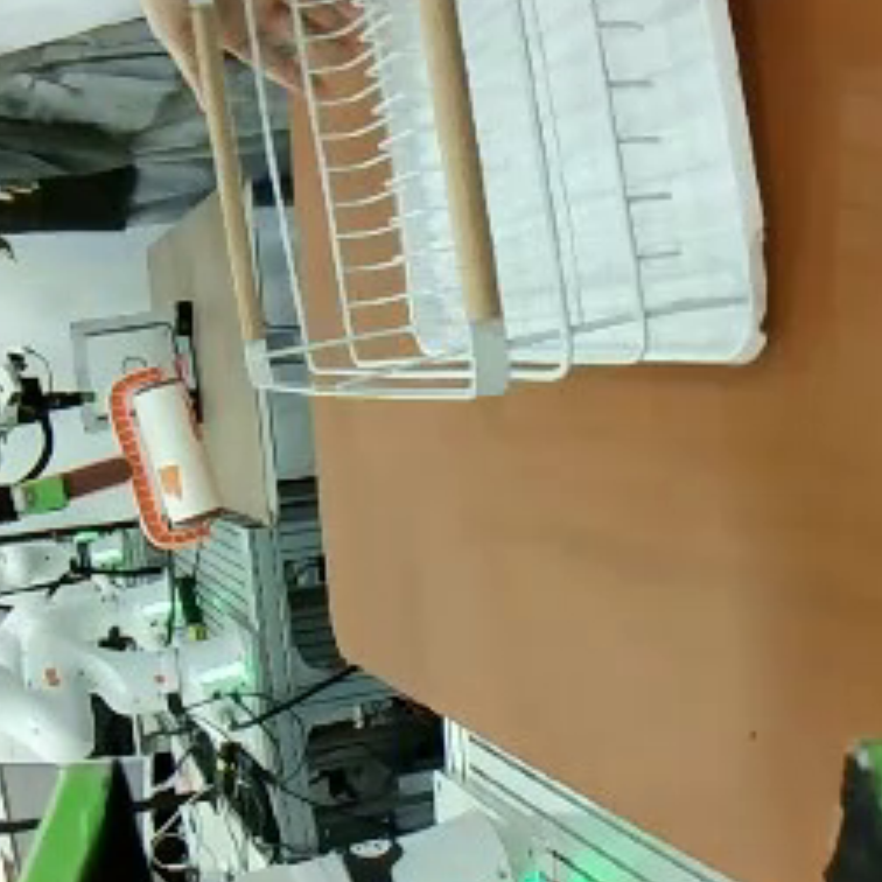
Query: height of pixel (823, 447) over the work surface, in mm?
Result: 0 mm
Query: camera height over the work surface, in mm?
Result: 337 mm
